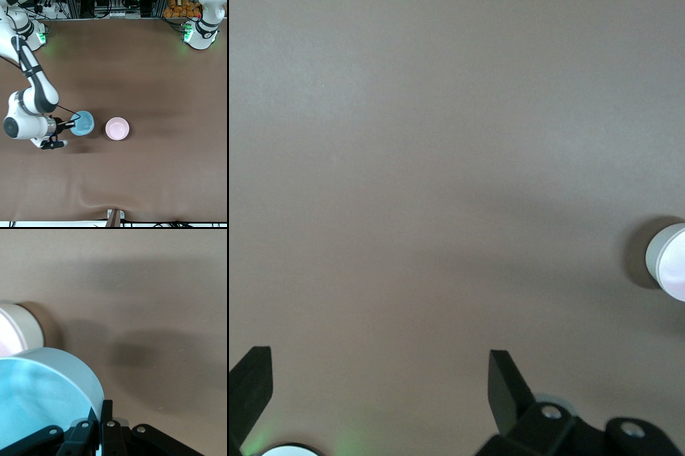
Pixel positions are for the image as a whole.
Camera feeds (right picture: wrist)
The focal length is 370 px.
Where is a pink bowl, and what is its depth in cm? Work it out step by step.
Pixel: (678, 261)
Edges: (674, 224), (674, 298)
Size in the image = 298 - 224 = 74 px
True size ~ 10.9 cm
Depth = focal length * true size / size in the image = 370 * 10.9 / 74 = 54.5 cm
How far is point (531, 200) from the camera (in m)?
0.553
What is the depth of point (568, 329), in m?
0.604
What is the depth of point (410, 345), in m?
0.617
